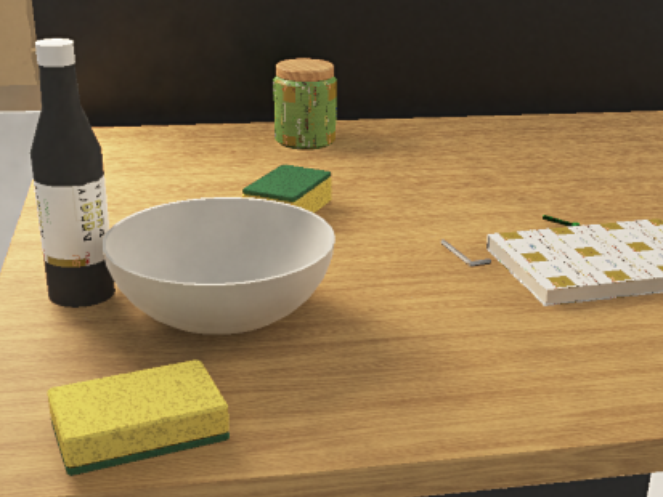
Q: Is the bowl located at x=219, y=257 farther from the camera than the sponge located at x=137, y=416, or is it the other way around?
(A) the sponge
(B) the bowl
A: (B)
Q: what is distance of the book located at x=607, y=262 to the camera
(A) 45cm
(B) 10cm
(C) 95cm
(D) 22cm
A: (C)
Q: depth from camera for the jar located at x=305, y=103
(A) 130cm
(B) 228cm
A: (A)
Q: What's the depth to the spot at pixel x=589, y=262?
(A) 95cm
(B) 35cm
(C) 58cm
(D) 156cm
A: (A)
